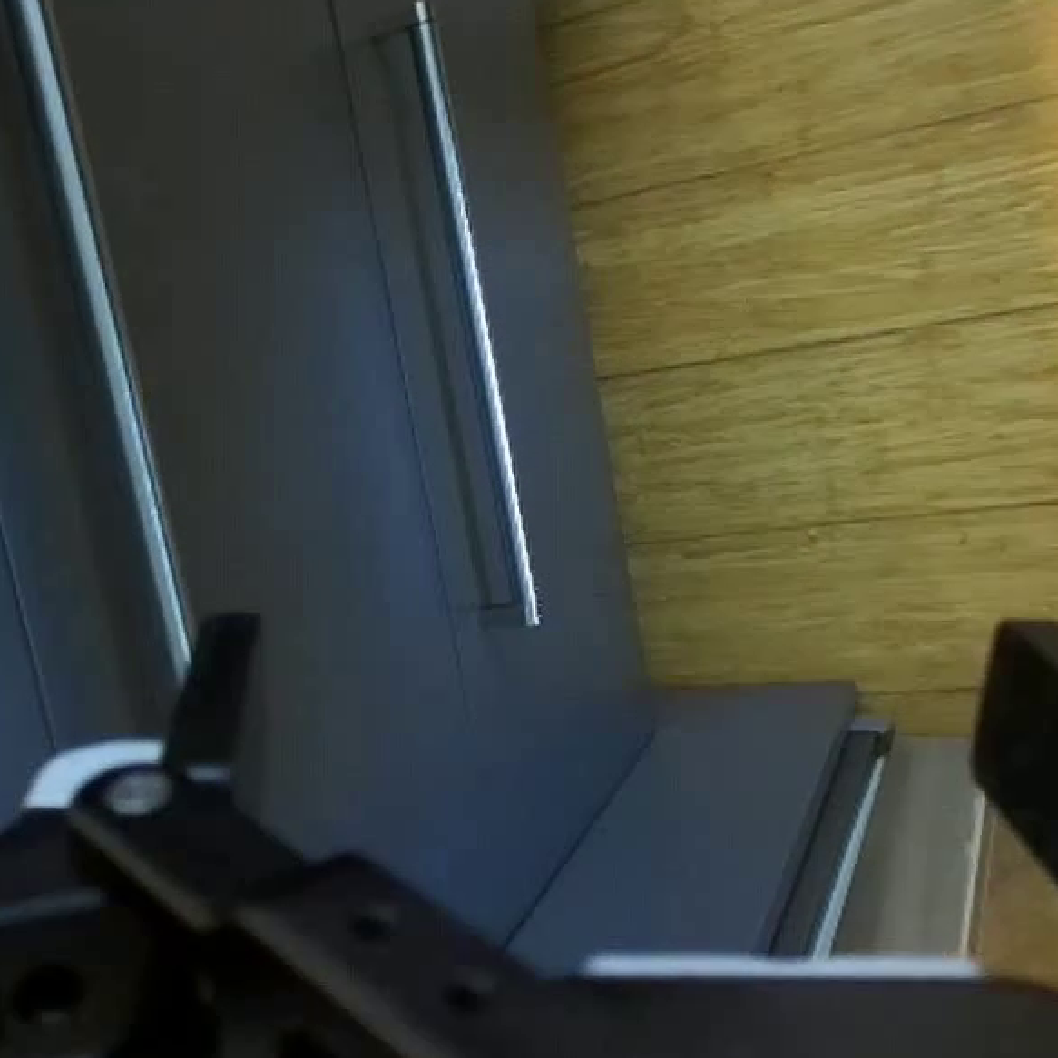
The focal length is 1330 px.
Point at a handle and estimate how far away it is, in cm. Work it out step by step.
Pixel: (421, 13)
Opposite edges: (417, 1), (535, 625)
Apparent size = √((535 - 417)² + (625 - 1)²) = 635 px
Actual size ≈ 34.6 cm
Distance from the camera = focal length · actual size / apparent size = 1330 · 34.6 / 635 = 72.5 cm
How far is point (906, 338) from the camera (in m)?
0.96
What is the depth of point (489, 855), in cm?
72.0
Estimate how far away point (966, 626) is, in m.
0.98
